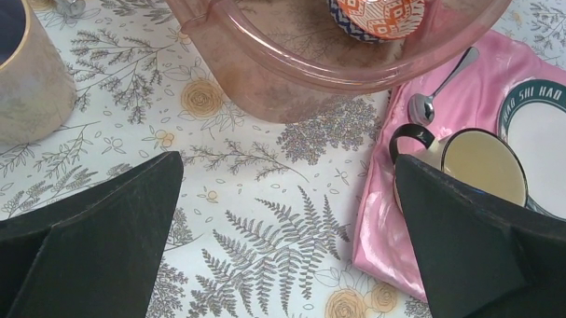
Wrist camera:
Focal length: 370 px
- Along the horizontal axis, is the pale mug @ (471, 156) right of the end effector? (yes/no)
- yes
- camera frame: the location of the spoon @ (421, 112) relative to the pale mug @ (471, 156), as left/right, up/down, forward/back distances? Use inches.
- left 0.6 inches, up 1.6 inches and forward 3.0 inches
